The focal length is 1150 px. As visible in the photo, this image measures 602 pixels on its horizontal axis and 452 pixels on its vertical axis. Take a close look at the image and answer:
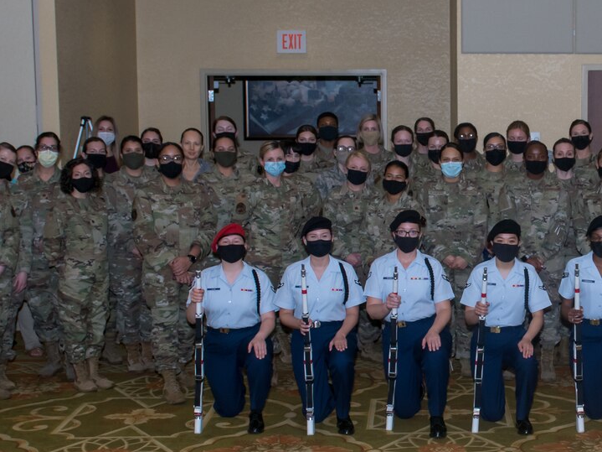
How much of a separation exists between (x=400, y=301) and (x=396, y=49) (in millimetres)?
6868

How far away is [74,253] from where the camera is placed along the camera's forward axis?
8137mm

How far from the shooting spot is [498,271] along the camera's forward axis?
6.89 m

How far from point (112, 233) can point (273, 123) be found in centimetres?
517

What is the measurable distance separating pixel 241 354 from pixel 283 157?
1827mm

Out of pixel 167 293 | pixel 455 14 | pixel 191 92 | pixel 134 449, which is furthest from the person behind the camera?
pixel 191 92

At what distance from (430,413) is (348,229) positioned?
6.22 feet

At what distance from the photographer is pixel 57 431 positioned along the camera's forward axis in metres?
7.26

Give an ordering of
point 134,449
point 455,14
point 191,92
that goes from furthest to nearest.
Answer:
point 191,92
point 455,14
point 134,449

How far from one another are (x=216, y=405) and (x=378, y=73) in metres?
6.76

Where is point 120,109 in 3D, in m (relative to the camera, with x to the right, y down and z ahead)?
(-1.93, -1.26, 12.86)

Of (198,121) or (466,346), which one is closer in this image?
(466,346)

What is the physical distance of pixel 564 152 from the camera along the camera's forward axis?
26.9 ft

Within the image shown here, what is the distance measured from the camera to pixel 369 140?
34.1ft

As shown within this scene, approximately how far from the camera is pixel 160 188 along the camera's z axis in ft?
26.9

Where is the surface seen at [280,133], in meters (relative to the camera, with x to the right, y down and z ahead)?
(-0.22, -1.06, 13.47)

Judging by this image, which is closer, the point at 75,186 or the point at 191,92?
the point at 75,186

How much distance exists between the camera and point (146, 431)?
7.19 m

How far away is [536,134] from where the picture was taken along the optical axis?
11183mm

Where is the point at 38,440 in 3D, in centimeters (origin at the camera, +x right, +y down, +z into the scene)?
(-156, 128, 707)

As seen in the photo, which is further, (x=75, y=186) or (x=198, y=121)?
(x=198, y=121)

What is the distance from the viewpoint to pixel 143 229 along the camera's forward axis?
8.15 m

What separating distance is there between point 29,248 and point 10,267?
471mm
